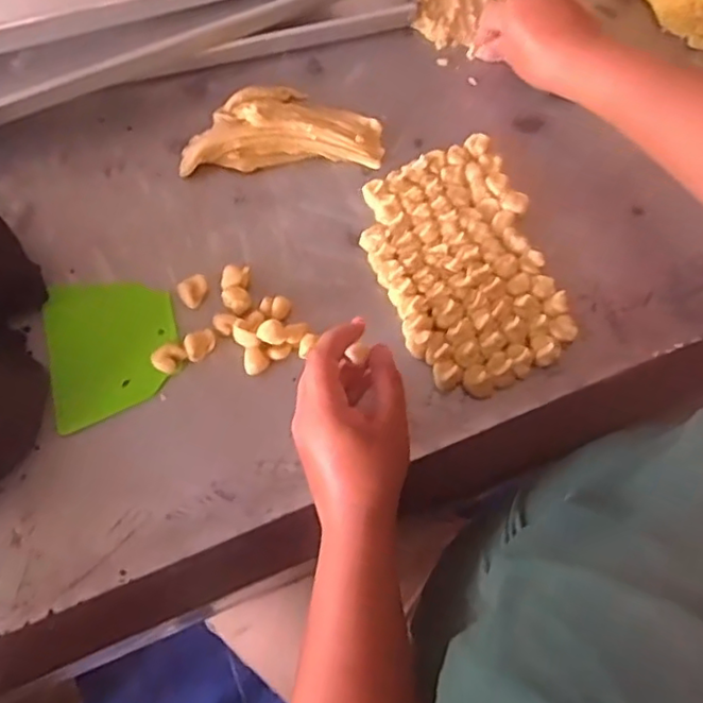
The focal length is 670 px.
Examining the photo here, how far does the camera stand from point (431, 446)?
1.699ft

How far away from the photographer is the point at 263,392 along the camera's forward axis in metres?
0.53

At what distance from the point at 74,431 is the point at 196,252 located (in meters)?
0.18

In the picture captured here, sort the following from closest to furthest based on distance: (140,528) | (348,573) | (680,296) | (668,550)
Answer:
(668,550) → (348,573) → (140,528) → (680,296)

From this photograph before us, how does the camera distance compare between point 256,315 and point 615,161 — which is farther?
point 615,161

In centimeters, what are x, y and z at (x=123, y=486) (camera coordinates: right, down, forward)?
(-17.5, 10.4, 51.2)

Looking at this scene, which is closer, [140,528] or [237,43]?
[140,528]

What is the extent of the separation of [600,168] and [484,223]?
0.398 ft

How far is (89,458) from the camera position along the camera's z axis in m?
0.52

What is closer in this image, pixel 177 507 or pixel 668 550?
pixel 668 550

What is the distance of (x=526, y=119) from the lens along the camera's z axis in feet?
2.00

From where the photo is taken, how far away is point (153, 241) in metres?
0.57

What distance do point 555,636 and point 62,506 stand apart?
0.39 m

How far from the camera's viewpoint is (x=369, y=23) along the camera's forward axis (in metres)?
0.61

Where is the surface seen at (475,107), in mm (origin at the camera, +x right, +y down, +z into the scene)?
(114, -225, 616)

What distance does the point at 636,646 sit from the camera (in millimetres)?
231

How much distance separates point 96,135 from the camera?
23.69 inches

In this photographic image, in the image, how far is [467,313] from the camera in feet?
1.79

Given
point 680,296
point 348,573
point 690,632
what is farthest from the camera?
point 680,296

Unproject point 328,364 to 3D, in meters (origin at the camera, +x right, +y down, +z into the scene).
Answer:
(-0.016, 0.009, 0.458)

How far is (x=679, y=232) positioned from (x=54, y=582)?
0.58 metres

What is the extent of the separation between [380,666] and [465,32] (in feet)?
1.82

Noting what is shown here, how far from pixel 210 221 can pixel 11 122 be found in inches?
7.62
